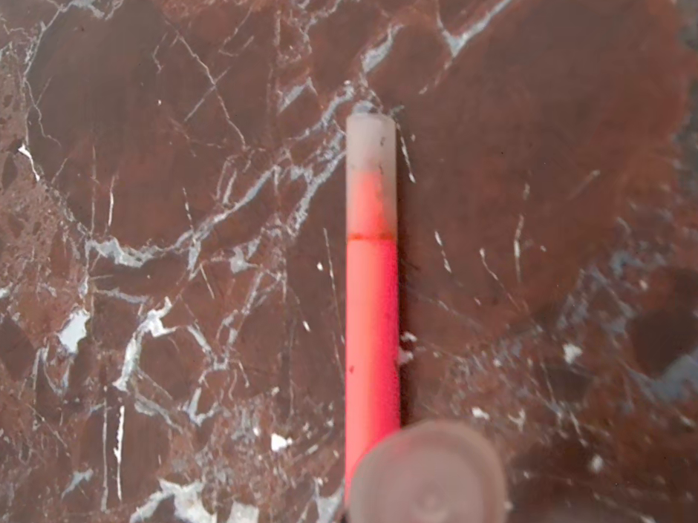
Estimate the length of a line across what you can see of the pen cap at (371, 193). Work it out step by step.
Actual span: about 3.4 cm
Edges: (371, 113), (371, 237)
Span in pixels = 237 - 113 = 124 px
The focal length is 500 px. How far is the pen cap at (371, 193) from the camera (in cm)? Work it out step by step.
Depth = focal length * actual span / span in pixels = 500 * 3.4 / 124 = 13.7 cm
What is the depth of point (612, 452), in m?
0.121
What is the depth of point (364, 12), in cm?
17.1
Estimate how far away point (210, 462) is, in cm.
17.5
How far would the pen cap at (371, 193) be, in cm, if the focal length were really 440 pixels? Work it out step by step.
Depth = focal length * actual span / span in pixels = 440 * 3.4 / 124 = 12.1 cm
